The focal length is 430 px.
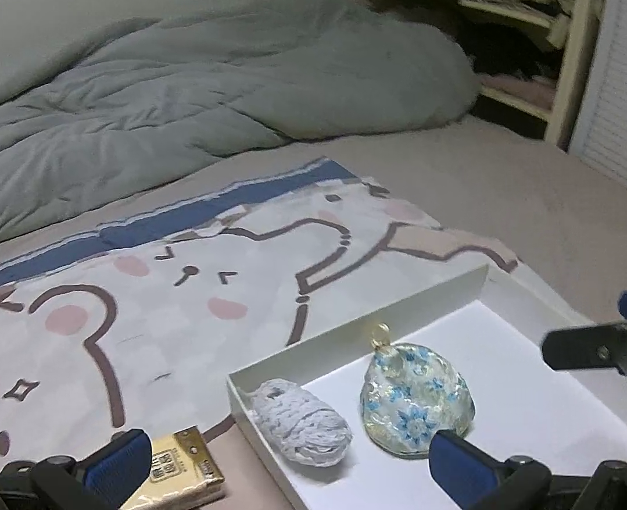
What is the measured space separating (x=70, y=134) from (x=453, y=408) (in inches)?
26.69

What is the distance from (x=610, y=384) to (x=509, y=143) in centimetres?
81.6

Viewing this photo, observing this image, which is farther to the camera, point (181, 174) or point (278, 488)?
point (181, 174)

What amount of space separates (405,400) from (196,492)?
0.551 feet

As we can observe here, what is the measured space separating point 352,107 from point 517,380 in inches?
27.78

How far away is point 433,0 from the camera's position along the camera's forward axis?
1165mm

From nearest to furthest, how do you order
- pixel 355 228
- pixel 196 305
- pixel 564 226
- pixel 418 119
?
pixel 196 305 → pixel 355 228 → pixel 564 226 → pixel 418 119

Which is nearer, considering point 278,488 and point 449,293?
point 278,488

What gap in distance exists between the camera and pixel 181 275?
0.467 m

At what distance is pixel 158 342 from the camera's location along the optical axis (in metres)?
0.381

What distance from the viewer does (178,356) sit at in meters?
0.370

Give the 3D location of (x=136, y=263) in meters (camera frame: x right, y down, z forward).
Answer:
(-0.203, 0.005, 0.472)

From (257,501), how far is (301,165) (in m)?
0.601

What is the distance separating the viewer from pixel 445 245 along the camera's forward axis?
1.780 ft

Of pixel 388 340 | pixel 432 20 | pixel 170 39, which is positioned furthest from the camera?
pixel 432 20

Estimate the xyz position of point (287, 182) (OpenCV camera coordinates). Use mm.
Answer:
(-40, -115, 684)

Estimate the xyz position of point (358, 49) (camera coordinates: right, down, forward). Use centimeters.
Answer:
(12.3, -55.0, 105.3)

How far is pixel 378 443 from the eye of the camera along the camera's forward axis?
12.08 inches

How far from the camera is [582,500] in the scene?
63 millimetres

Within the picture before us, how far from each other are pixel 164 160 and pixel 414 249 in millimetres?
431

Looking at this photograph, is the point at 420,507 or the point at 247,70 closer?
the point at 420,507

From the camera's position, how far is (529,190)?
0.807 meters

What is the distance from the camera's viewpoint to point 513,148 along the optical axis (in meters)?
0.990
